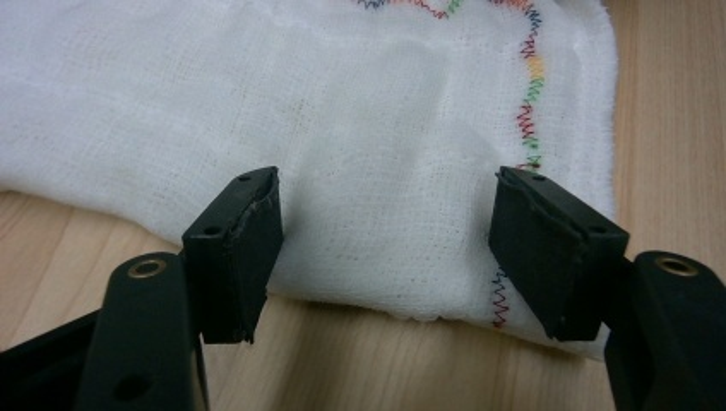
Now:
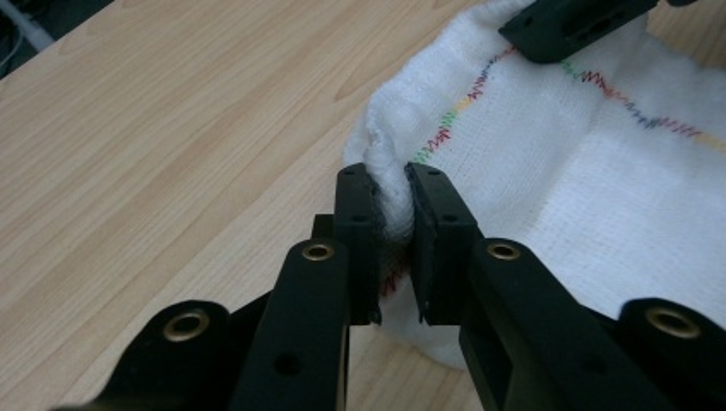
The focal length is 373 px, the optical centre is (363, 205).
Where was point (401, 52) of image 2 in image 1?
out of view
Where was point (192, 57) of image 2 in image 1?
out of view
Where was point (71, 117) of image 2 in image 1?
out of view
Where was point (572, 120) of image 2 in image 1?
out of view
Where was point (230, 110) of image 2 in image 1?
out of view
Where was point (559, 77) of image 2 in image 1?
out of view
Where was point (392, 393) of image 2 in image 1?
out of view
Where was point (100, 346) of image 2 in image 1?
out of view
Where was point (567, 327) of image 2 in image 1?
on the gripper
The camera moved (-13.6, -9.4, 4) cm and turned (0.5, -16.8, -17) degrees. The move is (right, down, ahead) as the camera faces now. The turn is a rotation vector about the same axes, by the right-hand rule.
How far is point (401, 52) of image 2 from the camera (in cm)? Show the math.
Match in image 1: out of view, so can't triangulate
Estimated depth ≈ 18.3 cm
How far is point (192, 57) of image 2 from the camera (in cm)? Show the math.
Match in image 1: out of view, so can't triangulate
Estimated depth ≈ 20.4 cm
